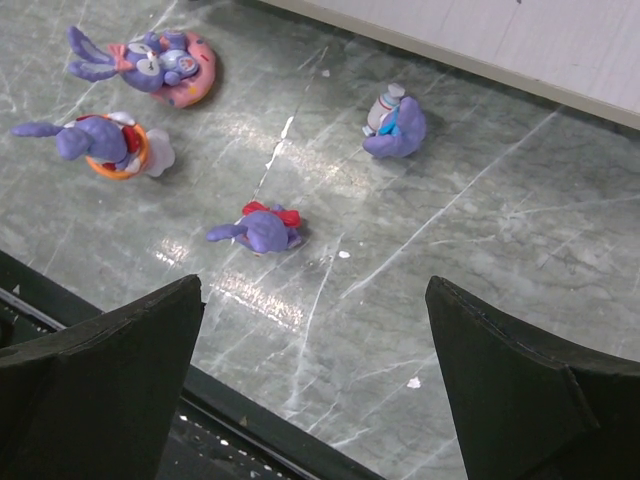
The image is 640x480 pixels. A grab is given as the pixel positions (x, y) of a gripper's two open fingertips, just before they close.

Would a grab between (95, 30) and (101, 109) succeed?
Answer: Yes

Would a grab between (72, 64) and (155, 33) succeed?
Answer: Yes

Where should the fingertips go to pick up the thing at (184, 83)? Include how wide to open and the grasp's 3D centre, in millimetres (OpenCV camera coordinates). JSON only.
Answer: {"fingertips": [[143, 9], [166, 116]], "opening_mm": 89, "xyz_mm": [-132, -134, 298]}

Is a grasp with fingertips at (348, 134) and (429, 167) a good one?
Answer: Yes

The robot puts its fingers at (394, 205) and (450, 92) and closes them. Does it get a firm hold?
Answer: No

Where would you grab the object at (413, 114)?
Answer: [[388, 182], [403, 92]]

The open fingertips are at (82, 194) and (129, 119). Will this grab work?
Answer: Yes

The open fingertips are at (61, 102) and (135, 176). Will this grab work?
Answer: Yes

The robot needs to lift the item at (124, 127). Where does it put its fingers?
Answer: [[81, 103], [106, 188]]

